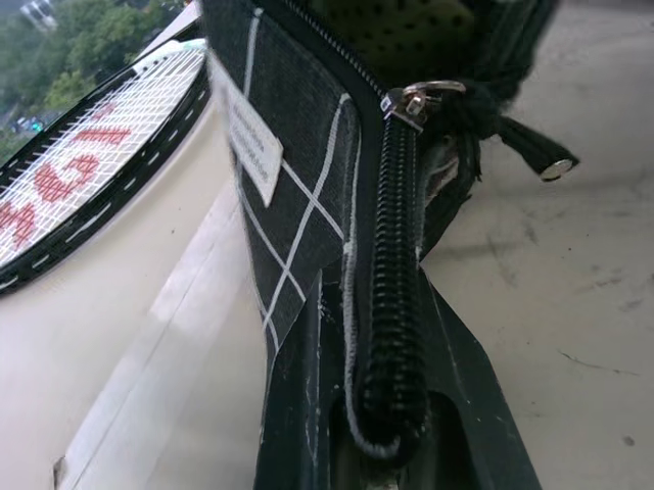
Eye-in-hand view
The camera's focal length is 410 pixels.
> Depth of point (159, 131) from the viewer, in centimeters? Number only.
29.5
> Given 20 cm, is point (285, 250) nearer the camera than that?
Yes.
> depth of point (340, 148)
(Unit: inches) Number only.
3.3
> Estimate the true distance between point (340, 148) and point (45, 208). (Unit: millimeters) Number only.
324
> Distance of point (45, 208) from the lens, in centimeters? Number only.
31.5
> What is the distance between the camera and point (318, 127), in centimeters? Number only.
9.3
